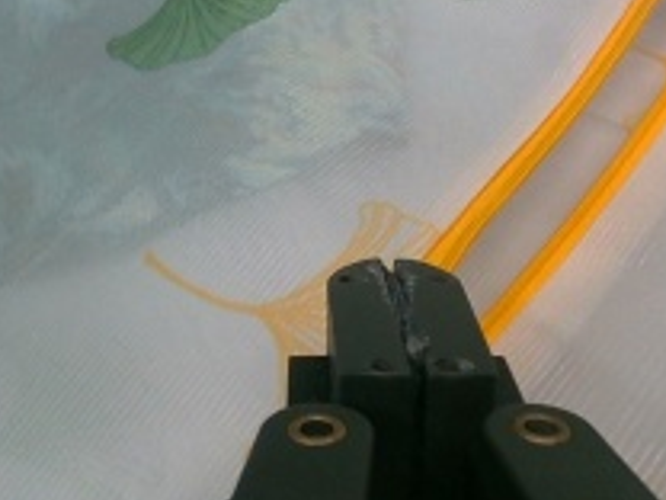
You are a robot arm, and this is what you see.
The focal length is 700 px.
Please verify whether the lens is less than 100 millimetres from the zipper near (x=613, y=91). No.
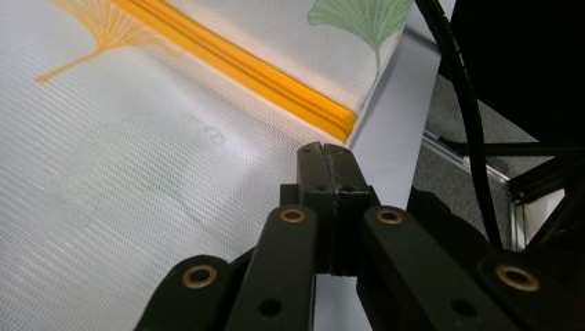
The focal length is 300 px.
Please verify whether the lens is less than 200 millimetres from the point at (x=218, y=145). Yes.
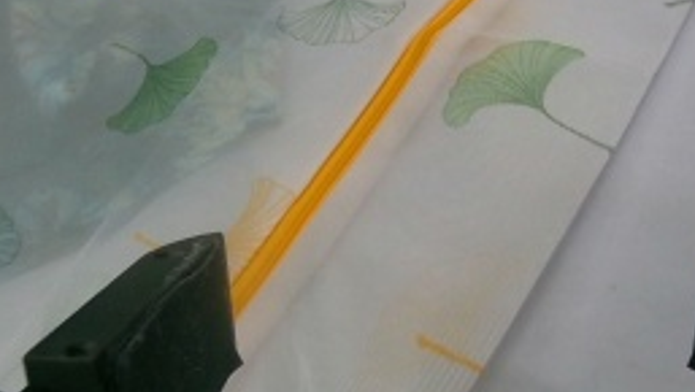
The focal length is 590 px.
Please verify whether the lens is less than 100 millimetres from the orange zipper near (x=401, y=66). No.
